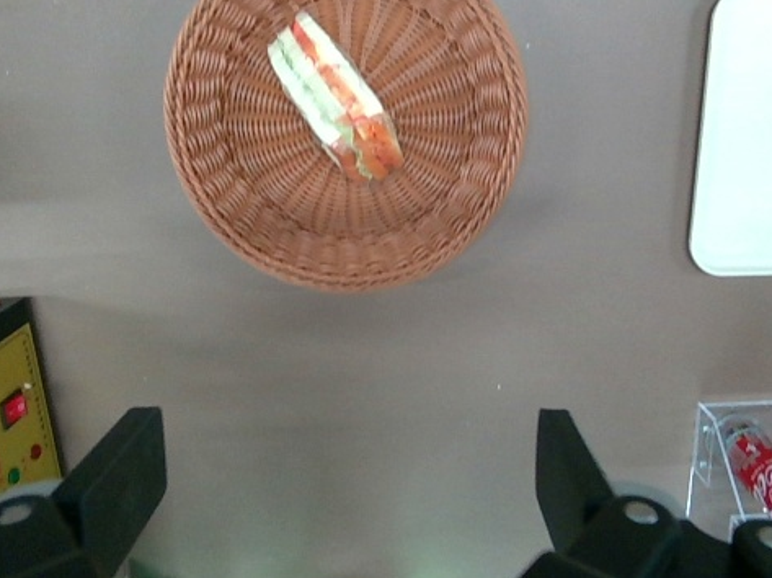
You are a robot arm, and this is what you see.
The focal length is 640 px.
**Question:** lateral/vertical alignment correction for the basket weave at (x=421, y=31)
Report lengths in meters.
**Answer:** Move 0.031 meters right and 0.144 meters up to align with the basket weave at (x=421, y=31).

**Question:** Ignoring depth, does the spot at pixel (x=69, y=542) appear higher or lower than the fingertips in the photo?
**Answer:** In the photo, the spot at pixel (x=69, y=542) appears lower than the fingertips.

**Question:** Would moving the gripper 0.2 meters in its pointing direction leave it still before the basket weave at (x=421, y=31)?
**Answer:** Yep

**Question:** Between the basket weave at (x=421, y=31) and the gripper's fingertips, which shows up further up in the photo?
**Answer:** The basket weave at (x=421, y=31) is further up in the photo.

